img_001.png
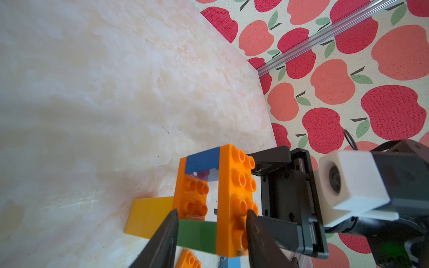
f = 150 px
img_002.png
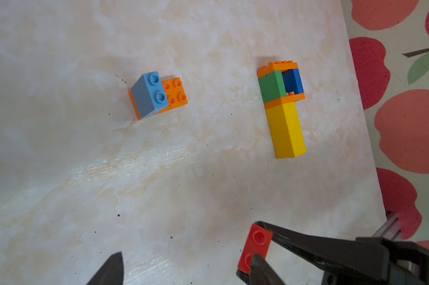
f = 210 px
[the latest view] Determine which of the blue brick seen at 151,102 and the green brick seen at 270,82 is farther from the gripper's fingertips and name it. the green brick
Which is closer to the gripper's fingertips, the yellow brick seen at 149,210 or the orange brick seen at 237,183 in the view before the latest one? the orange brick
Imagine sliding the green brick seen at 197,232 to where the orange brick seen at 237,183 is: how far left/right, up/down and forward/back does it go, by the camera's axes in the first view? 0.9 inches right, 1.1 inches up, 0.0 inches back
